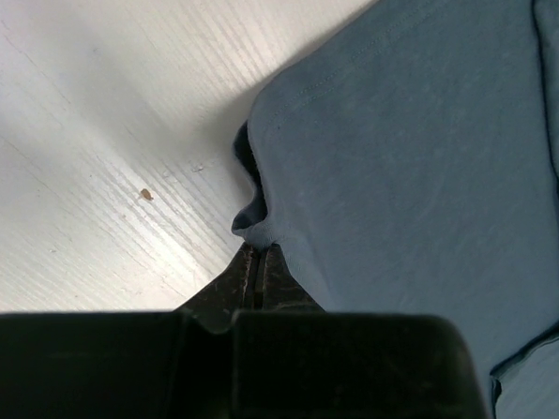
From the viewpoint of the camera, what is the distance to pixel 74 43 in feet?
0.482

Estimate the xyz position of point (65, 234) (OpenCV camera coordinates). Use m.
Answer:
(-0.107, 0.013, 0.181)

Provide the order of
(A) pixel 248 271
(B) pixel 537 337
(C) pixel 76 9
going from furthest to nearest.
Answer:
1. (B) pixel 537 337
2. (C) pixel 76 9
3. (A) pixel 248 271

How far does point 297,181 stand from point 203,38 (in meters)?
0.079

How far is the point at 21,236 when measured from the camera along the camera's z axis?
0.175m

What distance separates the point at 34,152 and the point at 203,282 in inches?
4.40

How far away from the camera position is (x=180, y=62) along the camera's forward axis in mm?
162

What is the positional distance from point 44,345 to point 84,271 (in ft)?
0.597

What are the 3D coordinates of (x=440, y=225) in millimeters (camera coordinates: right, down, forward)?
(103, 10, 236)

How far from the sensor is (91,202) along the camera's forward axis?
0.584 feet

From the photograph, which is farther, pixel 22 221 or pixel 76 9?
pixel 22 221

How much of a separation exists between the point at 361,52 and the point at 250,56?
2.03 inches

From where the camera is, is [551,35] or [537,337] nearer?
[551,35]

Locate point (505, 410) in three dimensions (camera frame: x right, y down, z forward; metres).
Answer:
(0.257, 0.229, 0.417)

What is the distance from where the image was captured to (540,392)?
1.329 ft

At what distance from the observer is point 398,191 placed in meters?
0.213

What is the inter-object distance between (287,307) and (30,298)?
0.174 m

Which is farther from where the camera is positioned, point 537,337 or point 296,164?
point 537,337

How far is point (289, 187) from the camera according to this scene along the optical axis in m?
0.186

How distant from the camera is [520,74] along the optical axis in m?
0.201

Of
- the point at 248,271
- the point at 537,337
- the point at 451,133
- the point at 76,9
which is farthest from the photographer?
the point at 537,337

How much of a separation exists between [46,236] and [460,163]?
0.750 ft

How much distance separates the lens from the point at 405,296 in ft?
0.862
